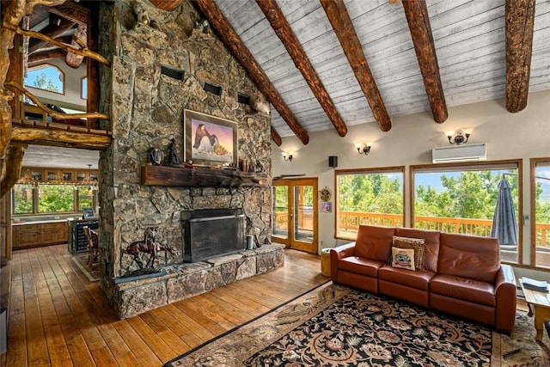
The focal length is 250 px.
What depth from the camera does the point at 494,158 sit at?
14.3 ft

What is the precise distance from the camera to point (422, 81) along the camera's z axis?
4484 mm

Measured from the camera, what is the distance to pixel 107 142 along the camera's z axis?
3541 mm

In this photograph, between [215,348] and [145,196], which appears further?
[145,196]

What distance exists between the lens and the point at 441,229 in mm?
5141

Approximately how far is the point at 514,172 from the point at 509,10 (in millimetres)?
2644

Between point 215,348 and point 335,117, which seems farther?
point 335,117

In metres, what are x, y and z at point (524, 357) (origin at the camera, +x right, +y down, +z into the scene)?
(2.50, 1.75, 2.50)

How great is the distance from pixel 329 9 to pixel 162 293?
4685mm

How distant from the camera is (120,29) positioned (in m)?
3.61

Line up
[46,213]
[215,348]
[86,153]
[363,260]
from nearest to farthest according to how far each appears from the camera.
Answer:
[215,348]
[363,260]
[86,153]
[46,213]

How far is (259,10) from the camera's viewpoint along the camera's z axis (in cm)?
424

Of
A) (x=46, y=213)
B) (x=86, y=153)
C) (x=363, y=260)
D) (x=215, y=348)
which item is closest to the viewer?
(x=215, y=348)

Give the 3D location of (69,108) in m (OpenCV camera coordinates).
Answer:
(-5.41, -1.97, 6.57)

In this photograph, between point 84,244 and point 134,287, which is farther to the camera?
point 84,244

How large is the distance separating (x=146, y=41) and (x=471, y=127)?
574 cm

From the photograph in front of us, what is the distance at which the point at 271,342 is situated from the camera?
8.96 ft

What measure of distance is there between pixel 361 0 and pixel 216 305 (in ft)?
15.9

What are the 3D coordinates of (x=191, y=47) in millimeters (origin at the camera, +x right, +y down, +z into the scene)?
(-1494, -2421, 4457)

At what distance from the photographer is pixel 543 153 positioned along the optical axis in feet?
13.1

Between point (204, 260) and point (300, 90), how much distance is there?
13.4 ft

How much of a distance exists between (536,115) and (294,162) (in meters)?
4.91

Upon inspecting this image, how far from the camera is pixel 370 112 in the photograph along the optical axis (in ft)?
18.1
